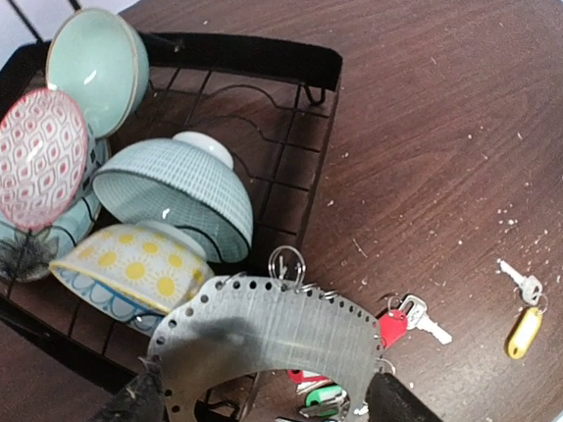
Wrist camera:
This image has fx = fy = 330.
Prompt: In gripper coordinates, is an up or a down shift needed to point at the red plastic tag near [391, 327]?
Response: down

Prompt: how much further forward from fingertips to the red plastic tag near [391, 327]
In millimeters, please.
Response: 112 millimeters

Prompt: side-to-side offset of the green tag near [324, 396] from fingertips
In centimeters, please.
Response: right by 4.4 centimeters

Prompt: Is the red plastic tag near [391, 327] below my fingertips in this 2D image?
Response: no

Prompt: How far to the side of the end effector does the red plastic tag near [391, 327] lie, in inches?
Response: right by 3.7 inches

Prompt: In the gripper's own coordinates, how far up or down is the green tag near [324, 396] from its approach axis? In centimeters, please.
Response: down by 12.3 centimeters

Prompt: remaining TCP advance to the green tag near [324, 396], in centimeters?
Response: 8.3 centimeters

